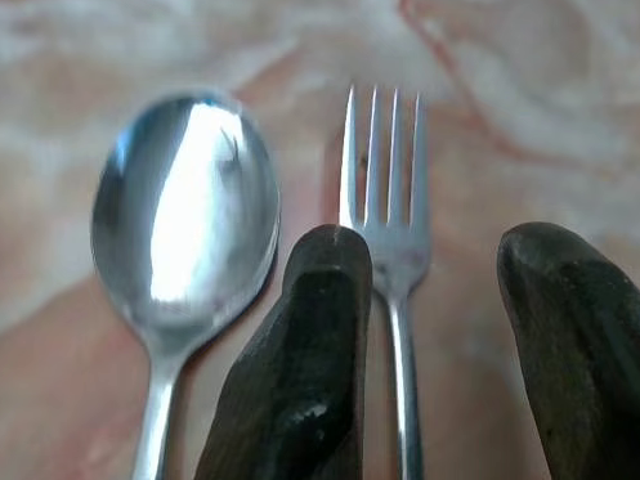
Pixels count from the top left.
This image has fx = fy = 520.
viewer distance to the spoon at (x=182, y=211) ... 0.110 m
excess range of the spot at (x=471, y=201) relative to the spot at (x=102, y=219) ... 0.030 m
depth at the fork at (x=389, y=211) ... 0.136 m
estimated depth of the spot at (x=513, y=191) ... 0.148 m
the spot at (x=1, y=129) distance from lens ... 0.140 m
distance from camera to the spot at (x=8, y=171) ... 0.133 m
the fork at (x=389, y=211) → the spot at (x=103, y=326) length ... 0.074 m
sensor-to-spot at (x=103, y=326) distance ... 0.115 m
